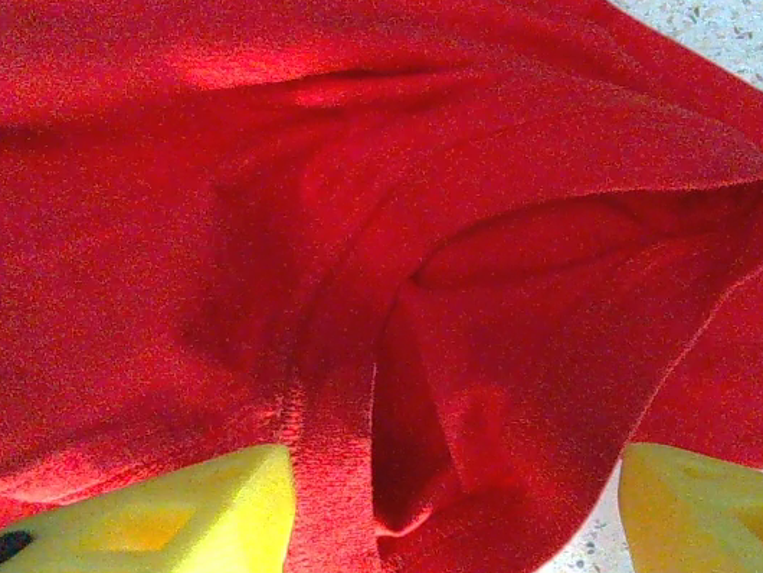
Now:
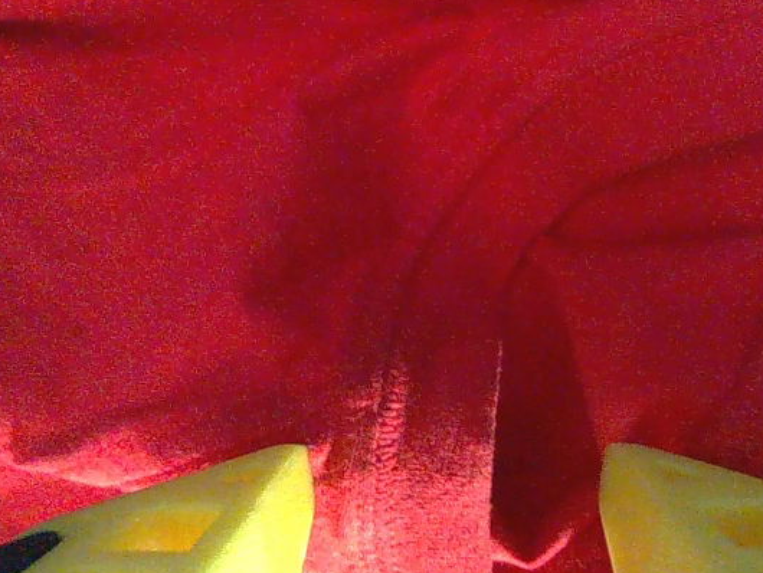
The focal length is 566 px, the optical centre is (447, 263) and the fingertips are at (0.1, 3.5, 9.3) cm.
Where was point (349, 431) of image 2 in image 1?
[258, 436]
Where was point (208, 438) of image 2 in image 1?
[137, 451]
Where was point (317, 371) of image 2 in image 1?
[233, 391]
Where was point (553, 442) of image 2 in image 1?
[408, 436]
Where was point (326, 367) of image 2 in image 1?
[239, 387]
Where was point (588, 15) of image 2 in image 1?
[426, 120]
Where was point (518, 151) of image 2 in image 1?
[386, 215]
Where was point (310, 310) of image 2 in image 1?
[227, 342]
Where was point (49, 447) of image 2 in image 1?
[3, 468]
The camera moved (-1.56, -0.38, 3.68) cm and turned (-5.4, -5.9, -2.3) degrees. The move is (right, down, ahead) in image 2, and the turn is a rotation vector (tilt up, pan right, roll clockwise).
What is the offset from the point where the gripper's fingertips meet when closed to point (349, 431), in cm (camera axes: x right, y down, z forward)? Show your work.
Match in image 1: (258, 436)
Lens distortion: small
With the camera's turn undone = (258, 436) rotated by (5.4, 5.9, 2.3) degrees = (319, 369)
Parallax in y = 369 - 431 = -62 px
Pixels from centre = 369 - 263 = 106 px
Depth = (focal length * move down - pixels from centre * move ahead) / parallax = (566 * (-0.38) - 106 * 3.68) / (-62) = (-215.08 - 390.08) / (-62) = -605.16 / (-62) = 9.8 cm
Right of the camera = (x - centre x) * depth / focal length = (349 - 447) * 9.8 / 566 = -1.7 cm
Down from the camera = (y - centre y) * depth / focal length = (431 - 263) * 9.8 / 566 = 2.9 cm
From the fingertips = (right, down, depth) - fingertips = (-1.7, 2.9, 9.8) - (0.1, 3.5, 9.3) = (-1.8, -0.6, 0.5) cm
Between the fingers? maybe
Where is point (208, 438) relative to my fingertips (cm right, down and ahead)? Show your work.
Match in image 1: (137, 451)
Lens distortion: small
With the camera's turn undone = (137, 451) rotated by (5.4, 5.9, 2.3) degrees = (210, 375)
Parallax in y = 375 - 438 = -63 px
Pixels from centre = 375 - 263 = 112 px
Depth = (focal length * move down - pixels from centre * move ahead) / parallax = (566 * (-0.38) - 112 * 3.68) / (-63) = (-215.08 - 412.16) / (-63) = -627.24 / (-63) = 10.0 cm
Right of the camera = (x - centre x) * depth / focal length = (208 - 447) * 10.0 / 566 = -4.2 cm
Down from the camera = (y - centre y) * depth / focal length = (438 - 263) * 10.0 / 566 = 3.1 cm
From the fingertips = (right, down, depth) - fingertips = (-4.2, 3.1, 10.0) - (0.1, 3.5, 9.3) = (-4.3, -0.4, 0.7) cm
Between the fingers? maybe
